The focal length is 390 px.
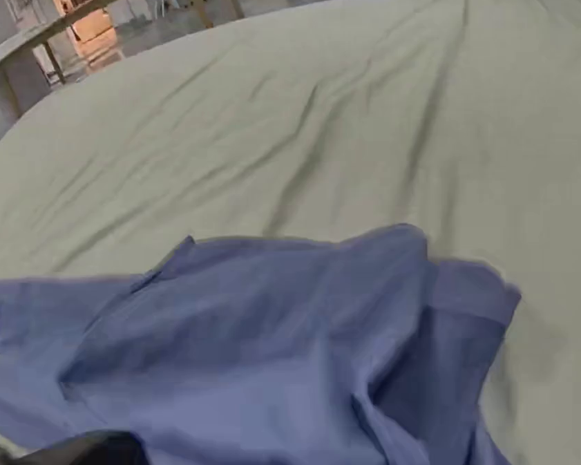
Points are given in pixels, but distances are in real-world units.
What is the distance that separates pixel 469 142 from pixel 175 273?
0.840 ft

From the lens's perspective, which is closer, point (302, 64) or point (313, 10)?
point (302, 64)

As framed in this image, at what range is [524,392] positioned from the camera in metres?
0.15

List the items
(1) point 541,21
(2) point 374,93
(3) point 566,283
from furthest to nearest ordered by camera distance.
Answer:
(1) point 541,21
(2) point 374,93
(3) point 566,283

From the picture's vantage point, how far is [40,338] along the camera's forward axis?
0.28 meters

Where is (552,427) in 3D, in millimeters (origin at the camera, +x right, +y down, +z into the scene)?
(114, 89, 134)

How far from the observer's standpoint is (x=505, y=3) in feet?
1.98

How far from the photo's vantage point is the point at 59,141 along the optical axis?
726mm

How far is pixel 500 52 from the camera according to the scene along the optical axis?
16.64 inches

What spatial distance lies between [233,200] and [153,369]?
0.16m

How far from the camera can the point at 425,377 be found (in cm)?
16.7

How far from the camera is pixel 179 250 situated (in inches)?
11.83

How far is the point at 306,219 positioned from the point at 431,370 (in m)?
0.15

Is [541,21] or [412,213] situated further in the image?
[541,21]

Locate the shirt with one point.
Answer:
(246,379)

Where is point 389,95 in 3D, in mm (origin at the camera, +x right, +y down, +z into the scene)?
(102, -149, 399)

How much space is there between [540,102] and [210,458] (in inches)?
15.72

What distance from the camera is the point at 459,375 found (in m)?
0.16
